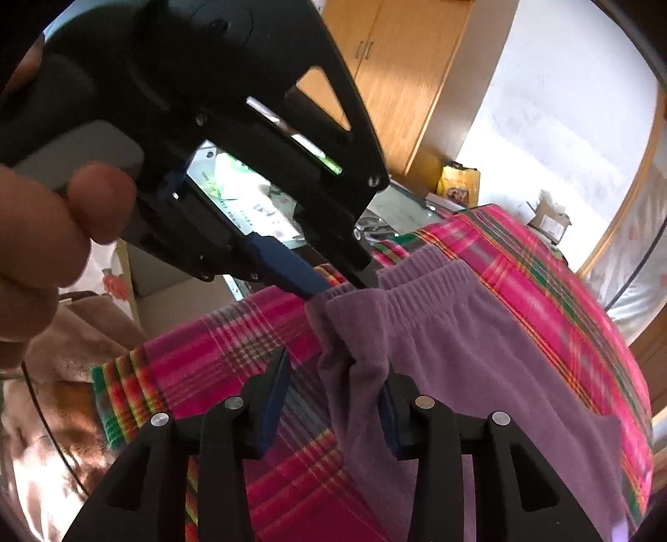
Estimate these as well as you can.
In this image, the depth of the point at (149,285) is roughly 0.846m.
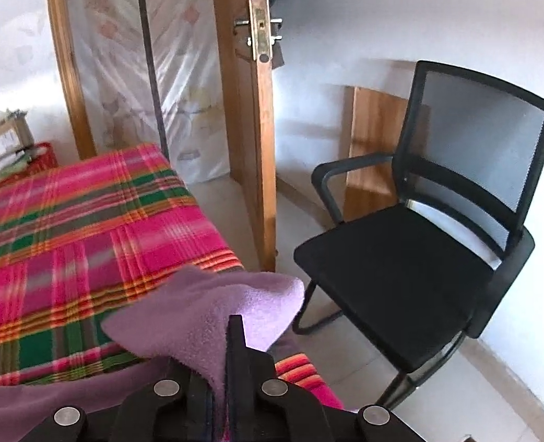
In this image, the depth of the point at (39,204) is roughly 0.423m.
